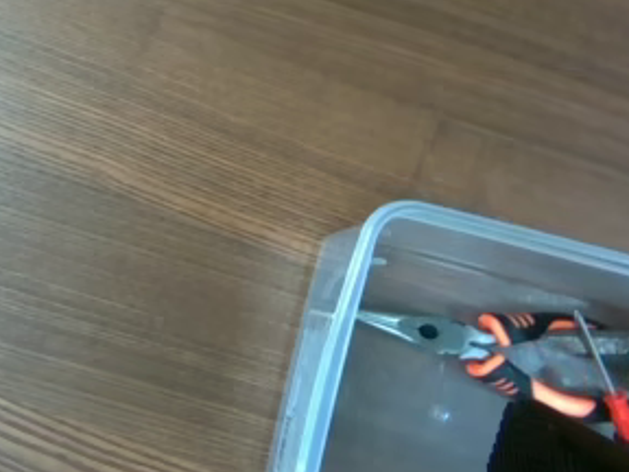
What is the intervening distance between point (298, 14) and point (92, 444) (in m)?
0.253

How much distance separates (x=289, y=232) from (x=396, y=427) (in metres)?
0.116

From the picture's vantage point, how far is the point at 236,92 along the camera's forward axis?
0.379m

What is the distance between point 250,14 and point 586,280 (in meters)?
0.228

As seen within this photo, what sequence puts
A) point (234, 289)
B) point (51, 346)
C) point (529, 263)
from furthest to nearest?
1. point (529, 263)
2. point (234, 289)
3. point (51, 346)

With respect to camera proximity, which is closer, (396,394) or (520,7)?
(396,394)

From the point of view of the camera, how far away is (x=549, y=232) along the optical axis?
42.4cm

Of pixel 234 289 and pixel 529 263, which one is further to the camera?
pixel 529 263

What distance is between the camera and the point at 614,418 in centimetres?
41.9

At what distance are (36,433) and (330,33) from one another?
263 mm

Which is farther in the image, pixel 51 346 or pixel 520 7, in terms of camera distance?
pixel 520 7

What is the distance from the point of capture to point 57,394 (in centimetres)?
34.9

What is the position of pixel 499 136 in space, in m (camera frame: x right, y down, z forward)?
(0.099, -0.056, 0.418)

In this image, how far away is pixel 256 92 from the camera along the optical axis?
0.382m

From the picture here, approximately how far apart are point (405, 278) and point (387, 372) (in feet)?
0.166

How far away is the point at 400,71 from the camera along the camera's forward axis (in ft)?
1.326

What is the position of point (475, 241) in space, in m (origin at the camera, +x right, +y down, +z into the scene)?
(0.075, 0.002, 0.372)

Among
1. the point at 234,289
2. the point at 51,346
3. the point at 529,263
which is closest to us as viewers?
the point at 51,346

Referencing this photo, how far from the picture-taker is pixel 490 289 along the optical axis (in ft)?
1.359

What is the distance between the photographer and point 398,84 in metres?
0.404

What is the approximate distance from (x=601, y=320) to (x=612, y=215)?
0.191 feet

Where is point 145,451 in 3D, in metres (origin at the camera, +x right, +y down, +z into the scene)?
(-0.087, 0.110, 0.361)

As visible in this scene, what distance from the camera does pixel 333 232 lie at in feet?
1.284
